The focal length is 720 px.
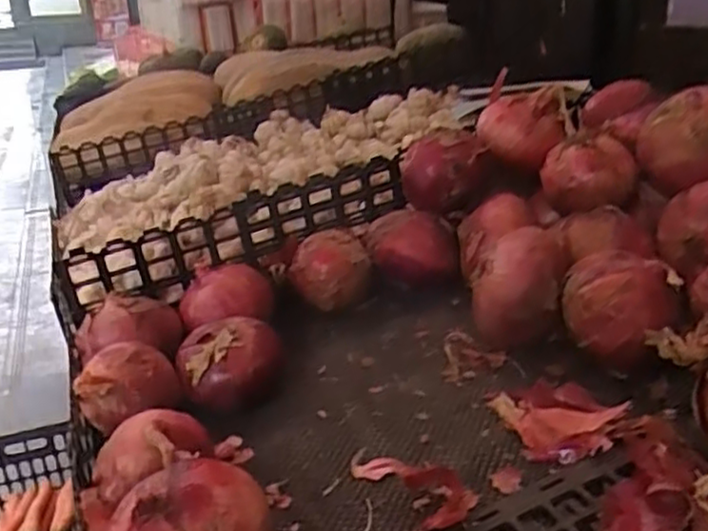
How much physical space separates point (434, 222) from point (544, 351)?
0.679 ft

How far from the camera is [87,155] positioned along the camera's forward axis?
4.259ft

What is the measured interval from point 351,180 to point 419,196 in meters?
0.090

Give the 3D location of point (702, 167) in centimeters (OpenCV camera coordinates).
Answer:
(33.0, -9.3, 68.1)

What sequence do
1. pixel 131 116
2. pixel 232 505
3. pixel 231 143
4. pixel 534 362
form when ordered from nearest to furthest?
pixel 232 505
pixel 534 362
pixel 231 143
pixel 131 116

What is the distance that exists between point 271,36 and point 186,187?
1255 millimetres

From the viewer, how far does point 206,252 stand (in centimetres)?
80.9

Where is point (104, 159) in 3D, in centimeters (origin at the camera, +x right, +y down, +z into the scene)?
(-45.4, -19.3, 130.6)

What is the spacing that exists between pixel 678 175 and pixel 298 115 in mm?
853

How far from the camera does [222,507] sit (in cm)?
43.7

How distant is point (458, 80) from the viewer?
150.0cm

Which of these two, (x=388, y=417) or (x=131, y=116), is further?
(x=131, y=116)

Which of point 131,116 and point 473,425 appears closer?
point 473,425

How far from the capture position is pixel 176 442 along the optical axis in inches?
19.54

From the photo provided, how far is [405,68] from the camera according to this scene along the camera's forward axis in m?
1.521

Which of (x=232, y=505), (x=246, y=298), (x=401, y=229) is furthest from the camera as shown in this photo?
(x=401, y=229)

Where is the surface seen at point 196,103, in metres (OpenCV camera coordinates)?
(-0.375, -0.387, 1.713)

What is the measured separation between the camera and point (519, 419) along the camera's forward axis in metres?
0.560

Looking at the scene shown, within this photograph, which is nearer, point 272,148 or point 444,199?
point 444,199

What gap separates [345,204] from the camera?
842 mm

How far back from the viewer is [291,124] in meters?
1.372

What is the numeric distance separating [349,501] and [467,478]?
8.7 cm

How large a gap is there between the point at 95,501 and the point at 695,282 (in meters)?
0.498
